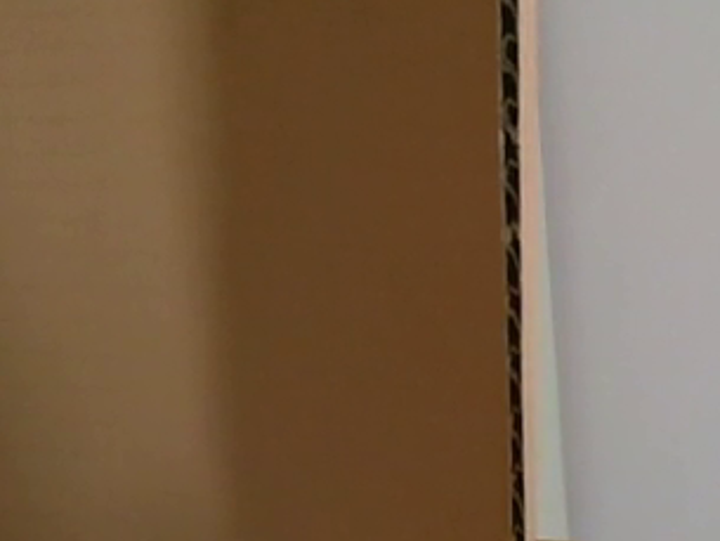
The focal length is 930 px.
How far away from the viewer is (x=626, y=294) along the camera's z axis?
46.3 cm

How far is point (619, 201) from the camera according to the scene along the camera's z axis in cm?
45.5

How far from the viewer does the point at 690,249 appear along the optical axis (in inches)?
17.37

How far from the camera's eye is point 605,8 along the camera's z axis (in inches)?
17.20

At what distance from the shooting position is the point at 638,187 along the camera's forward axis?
44.8cm

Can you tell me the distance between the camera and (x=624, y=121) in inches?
17.50

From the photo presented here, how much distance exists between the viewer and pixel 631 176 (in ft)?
1.474

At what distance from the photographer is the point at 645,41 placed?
0.430m
